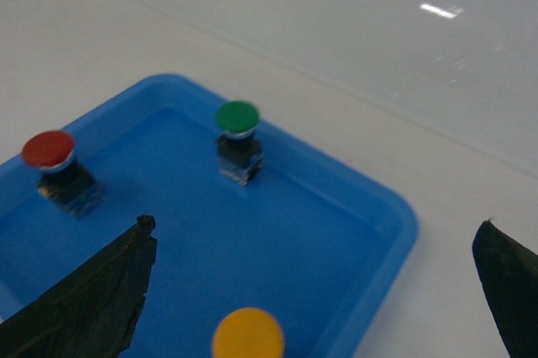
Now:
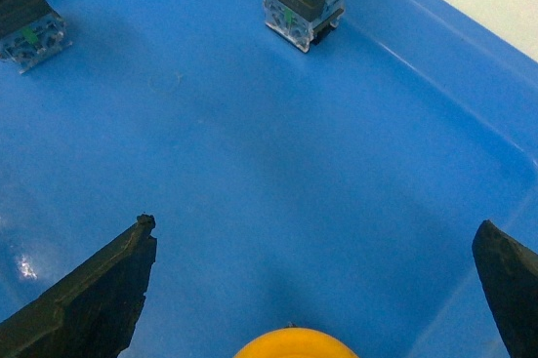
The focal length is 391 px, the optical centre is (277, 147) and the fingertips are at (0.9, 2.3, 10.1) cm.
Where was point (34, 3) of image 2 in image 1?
[88, 180]
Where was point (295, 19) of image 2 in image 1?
[236, 169]
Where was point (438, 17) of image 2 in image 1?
[313, 155]
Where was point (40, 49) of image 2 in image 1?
[87, 203]
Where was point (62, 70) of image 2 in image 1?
[100, 214]
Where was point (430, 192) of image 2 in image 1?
[323, 253]
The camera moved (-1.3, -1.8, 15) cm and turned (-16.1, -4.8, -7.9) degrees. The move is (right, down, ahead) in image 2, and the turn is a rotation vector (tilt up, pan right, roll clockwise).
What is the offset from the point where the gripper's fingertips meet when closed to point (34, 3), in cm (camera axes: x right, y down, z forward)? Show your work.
In image 1: (88, 180)
Lens distortion: small
Without the rotation = (88, 180) rotated by (16.1, 4.8, 7.9) degrees = (128, 46)
Parallax in x = 128 − 34 = 94 px
Pixels from centre = 128 − 277 = -149 px
Depth = (focal length × move right − pixels from centre × move ahead) ÷ parallax = (391 × (-1.3) − (-149) × 15) ÷ 94 = (-508.3 − (-2235)) ÷ 94 = 1726.7 ÷ 94 = 18.4 cm
Right of the camera = (x − centre x) × depth ÷ focal length = (34 − 277) × 18.4 ÷ 391 = -11.4 cm
Down from the camera = (y − centre y) × depth ÷ focal length = (3 − 147) × 18.4 ÷ 391 = -6.8 cm
From the fingertips = (right, down, depth) − fingertips = (-11.4, -6.8, 18.4) − (0.9, 2.3, 10.1) = (-12.3, -9.1, 8.3) cm
If I closed now, would that point be between the fingertips? no
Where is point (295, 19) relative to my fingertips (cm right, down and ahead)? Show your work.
In image 1: (236, 169)
Lens distortion: small
Without the rotation = (236, 169) rotated by (16.1, 4.8, 7.9) degrees = (273, 54)
Parallax in y = 54 − 19 = 35 px
Pixels from centre = 54 − 147 = -93 px
Depth = (focal length × move down − pixels from centre × move ahead) ÷ parallax = (391 × (-1.8) − (-93) × 15) ÷ 35 = (-703.8 − (-1395)) ÷ 35 = 691.2 ÷ 35 = 19.7 cm
Right of the camera = (x − centre x) × depth ÷ focal length = (295 − 277) × 19.7 ÷ 391 = 0.9 cm
Down from the camera = (y − centre y) × depth ÷ focal length = (19 − 147) × 19.7 ÷ 391 = -6.4 cm
From the fingertips = (right, down, depth) − fingertips = (0.9, -6.4, 19.7) − (0.9, 2.3, 10.1) = (0.0, -8.7, 9.6) cm
If I closed now, would that point be between the fingertips? no
